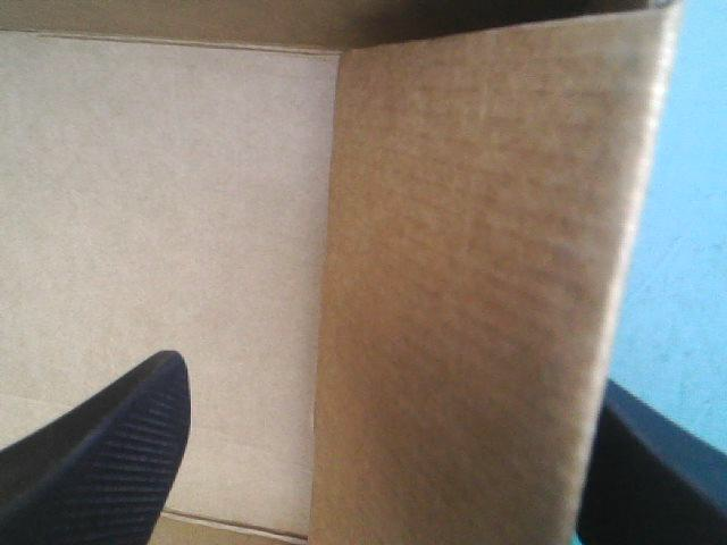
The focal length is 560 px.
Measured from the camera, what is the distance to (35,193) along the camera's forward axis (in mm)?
218

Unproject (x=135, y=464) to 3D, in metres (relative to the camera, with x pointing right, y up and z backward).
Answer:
(-0.039, -0.038, -0.097)

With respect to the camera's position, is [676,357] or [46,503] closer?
[46,503]

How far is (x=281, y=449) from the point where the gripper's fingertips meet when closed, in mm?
109

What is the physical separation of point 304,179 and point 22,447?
13.4 centimetres

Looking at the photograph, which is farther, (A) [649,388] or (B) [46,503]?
(A) [649,388]

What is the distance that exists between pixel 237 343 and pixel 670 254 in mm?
154

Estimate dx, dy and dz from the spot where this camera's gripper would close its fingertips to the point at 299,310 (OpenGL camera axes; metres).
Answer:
(-0.025, 0.008, -0.085)

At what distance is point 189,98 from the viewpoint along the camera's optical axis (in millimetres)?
203

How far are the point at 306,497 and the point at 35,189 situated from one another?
0.158 meters

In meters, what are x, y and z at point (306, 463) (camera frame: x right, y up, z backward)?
(-0.021, -0.083, -0.215)

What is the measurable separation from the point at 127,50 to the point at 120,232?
6.7cm

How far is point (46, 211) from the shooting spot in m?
0.219

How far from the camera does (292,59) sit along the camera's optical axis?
19.5 cm

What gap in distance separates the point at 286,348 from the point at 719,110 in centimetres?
16.5

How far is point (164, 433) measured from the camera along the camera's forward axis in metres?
0.108

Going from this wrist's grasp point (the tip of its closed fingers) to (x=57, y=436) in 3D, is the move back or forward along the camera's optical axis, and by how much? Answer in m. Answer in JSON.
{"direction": "back", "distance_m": 0.039}

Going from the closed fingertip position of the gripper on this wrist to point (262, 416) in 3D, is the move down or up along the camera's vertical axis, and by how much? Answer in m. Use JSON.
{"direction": "down", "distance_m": 0.033}

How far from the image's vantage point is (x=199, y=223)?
0.209 m

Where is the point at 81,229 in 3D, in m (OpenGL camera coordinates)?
(-0.108, 0.006, -0.217)

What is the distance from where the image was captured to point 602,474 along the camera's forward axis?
0.097 m

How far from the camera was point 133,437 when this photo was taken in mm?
95

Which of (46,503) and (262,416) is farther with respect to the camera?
(262,416)

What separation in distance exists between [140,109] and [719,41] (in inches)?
7.65

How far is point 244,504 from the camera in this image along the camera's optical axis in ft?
0.727
